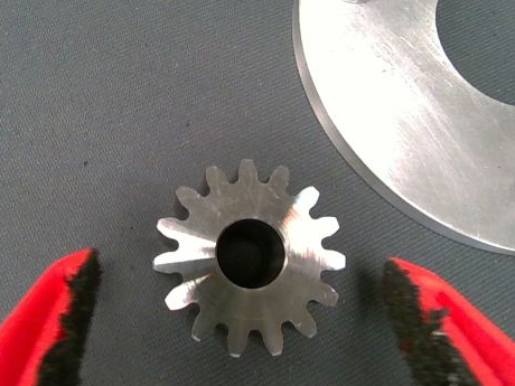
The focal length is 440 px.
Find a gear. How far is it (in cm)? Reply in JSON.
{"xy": [250, 259], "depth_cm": 10.7}
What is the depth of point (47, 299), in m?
0.079
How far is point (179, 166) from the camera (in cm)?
12.2
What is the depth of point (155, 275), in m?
0.114
